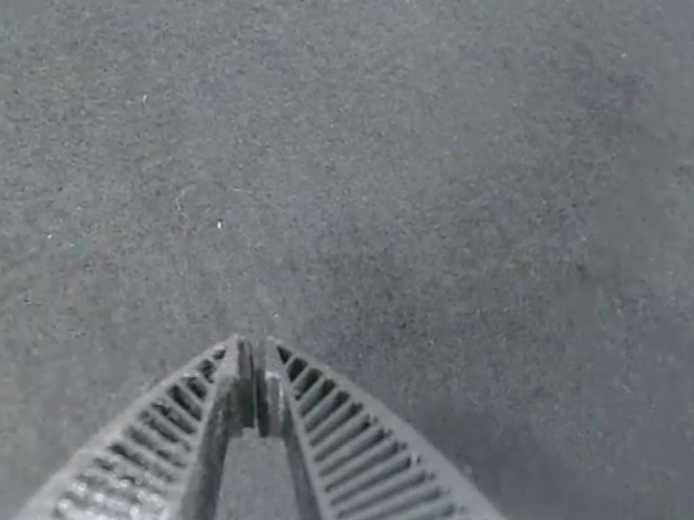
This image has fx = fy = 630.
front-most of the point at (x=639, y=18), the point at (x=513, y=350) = the point at (x=513, y=350)
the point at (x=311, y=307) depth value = 16.9 cm
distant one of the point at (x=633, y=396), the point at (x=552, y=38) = the point at (x=552, y=38)
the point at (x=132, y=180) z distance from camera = 18.0 cm
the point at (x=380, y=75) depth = 19.2 cm
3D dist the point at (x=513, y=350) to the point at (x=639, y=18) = 11.1 cm
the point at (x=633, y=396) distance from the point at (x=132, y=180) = 14.8 cm
